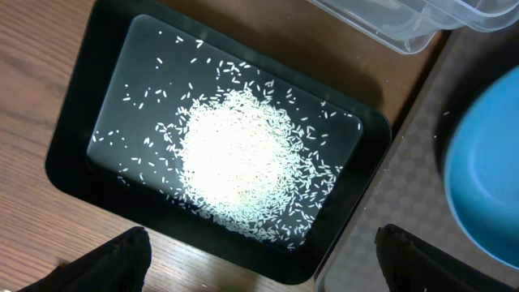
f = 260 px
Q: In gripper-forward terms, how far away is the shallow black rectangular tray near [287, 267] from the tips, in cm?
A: 12.2 cm or so.
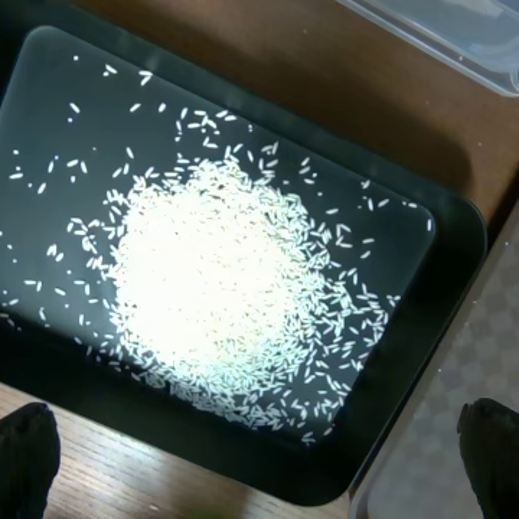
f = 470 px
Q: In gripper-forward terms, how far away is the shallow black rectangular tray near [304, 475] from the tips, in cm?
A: 12.2 cm or so.
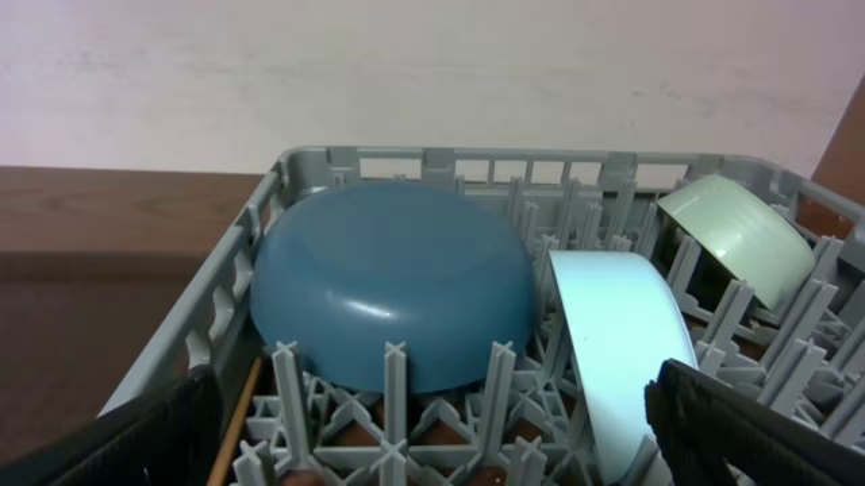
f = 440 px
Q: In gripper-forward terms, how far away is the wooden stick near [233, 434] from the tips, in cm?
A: 10.5 cm or so.
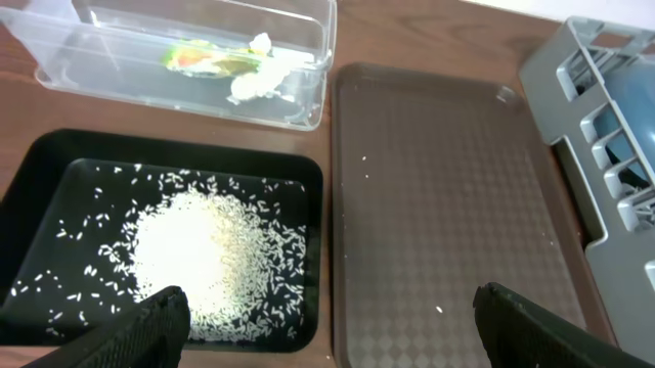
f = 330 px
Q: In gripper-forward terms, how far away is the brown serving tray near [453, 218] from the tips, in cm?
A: 26.5 cm or so.
